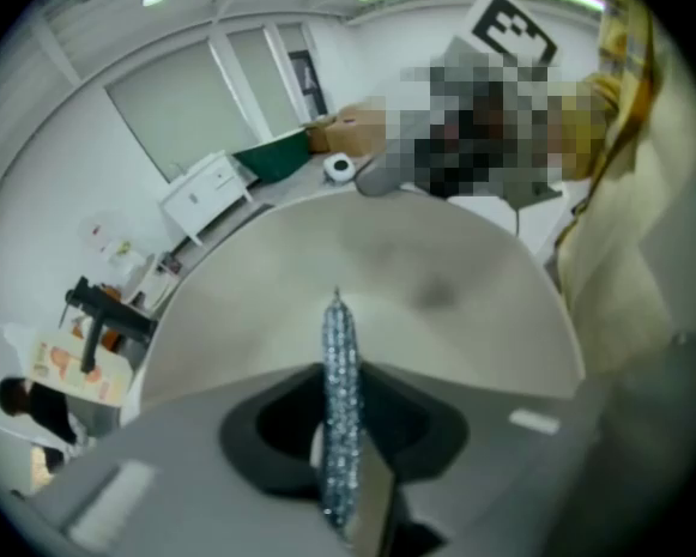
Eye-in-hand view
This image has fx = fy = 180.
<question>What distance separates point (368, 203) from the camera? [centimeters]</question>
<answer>Roughly 16 centimeters.</answer>
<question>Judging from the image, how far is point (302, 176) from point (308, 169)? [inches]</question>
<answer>Roughly 9 inches.</answer>
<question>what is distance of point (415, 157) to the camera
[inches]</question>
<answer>Maybe 4 inches.</answer>
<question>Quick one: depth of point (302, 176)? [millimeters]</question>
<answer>About 2362 millimeters from the camera.</answer>
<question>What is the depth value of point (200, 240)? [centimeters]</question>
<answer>Somewhere near 198 centimeters.</answer>
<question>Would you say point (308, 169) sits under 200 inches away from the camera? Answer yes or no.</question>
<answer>Yes</answer>
